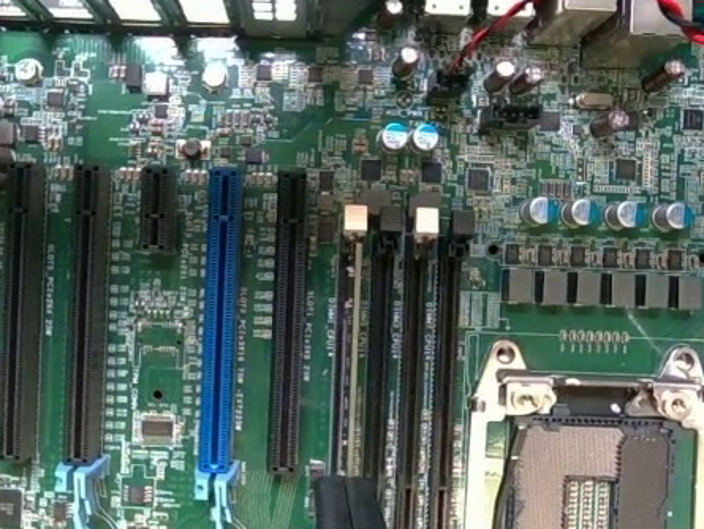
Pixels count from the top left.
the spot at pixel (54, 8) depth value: 17.5cm
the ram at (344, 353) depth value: 19.4cm
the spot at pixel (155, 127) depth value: 18.9cm
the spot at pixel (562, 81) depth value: 20.1cm
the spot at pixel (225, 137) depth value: 19.2cm
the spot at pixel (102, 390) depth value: 18.6cm
